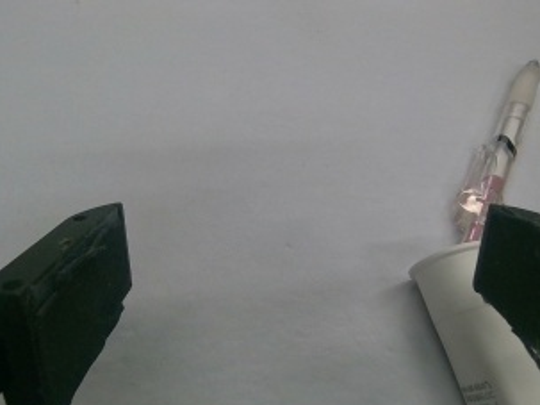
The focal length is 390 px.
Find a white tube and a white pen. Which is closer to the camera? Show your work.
White tube: pixel (517, 398), depth ≈ 9.7 cm
White pen: pixel (480, 191), depth ≈ 15.2 cm
Depths: 9.7 < 15.2
Closer: white tube
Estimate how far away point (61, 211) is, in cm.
12.9
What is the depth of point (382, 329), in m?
0.123
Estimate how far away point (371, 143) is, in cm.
17.0
